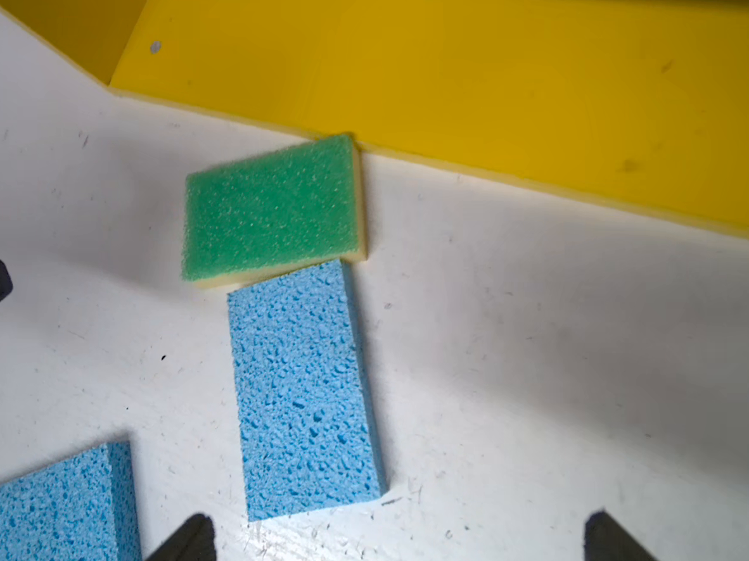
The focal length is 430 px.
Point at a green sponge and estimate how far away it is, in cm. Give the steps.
Position in the image: (273, 208)
Opposite edges: (258, 157), (281, 273)
Size in pixels = √((281 - 258)² + (273 - 157)²) = 118 px
Actual size ≈ 7.1 cm
Depth = focal length · actual size / size in pixels = 430 · 7.1 / 118 = 25.9 cm
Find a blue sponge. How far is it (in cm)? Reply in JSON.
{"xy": [49, 530], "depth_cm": 25.4}
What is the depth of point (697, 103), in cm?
20.7
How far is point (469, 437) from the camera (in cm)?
21.5
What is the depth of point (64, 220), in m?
0.328
